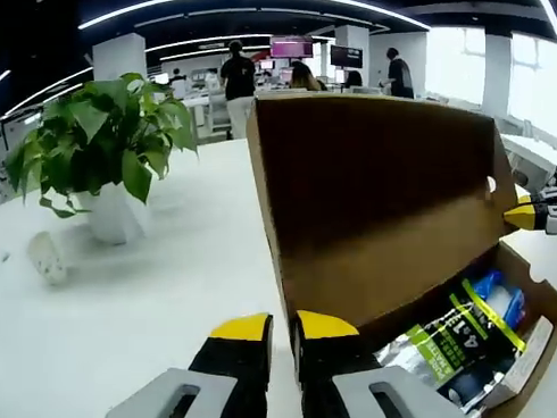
[INFO] the potted plant at (100,158) vs pixel (110,222) closest: the potted plant at (100,158)
[INFO] Distance (the potted plant at (100,158), pixel (218,14)): 558.1 centimeters
[INFO] range to pixel (289,50): 277.7 centimeters
[INFO] true distance pixel (149,292) to pixel (107,293): 7.9 centimeters
[INFO] point-to-point distance pixel (321,39)–pixel (289,50): 409.7 centimeters
[INFO] pixel (321,39) camera distance: 562.2 centimeters
[INFO] measured depth of pixel (107,293): 28.3 centimeters
